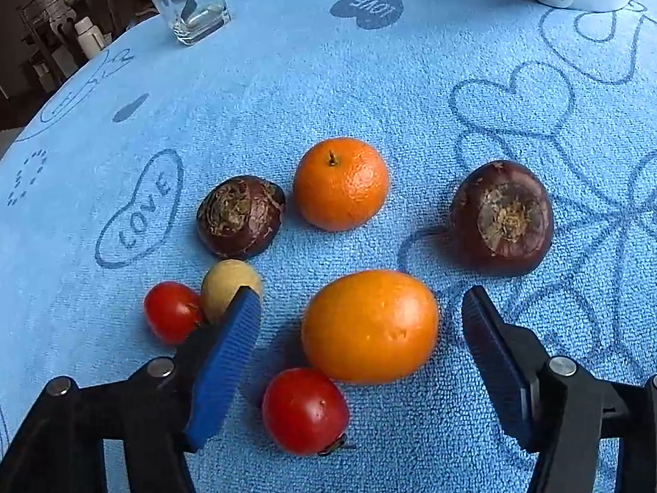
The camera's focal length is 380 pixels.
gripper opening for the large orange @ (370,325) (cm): 4.2
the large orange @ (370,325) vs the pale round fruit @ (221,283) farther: pale round fruit
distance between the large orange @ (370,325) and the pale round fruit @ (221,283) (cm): 6.2
